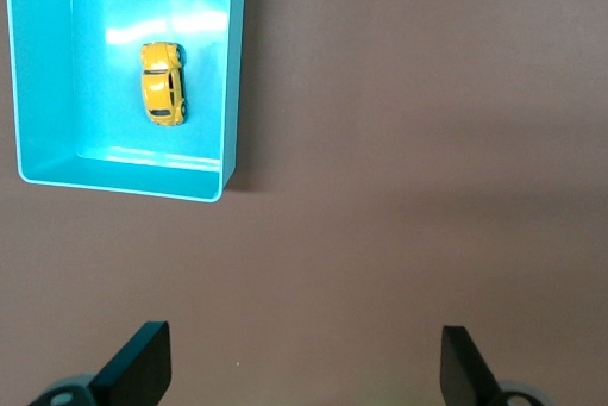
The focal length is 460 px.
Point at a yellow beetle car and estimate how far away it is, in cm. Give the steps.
Pixel: (161, 56)
Endpoints: (159, 42), (165, 125)
Size in pixels = √((165 - 159)² + (125 - 42)²) = 83 px
True size ≈ 10.3 cm
Distance from the camera = focal length · true size / size in pixels = 460 · 10.3 / 83 = 57.1 cm
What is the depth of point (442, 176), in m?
0.620
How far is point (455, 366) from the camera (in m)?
0.132
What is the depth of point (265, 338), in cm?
68.9
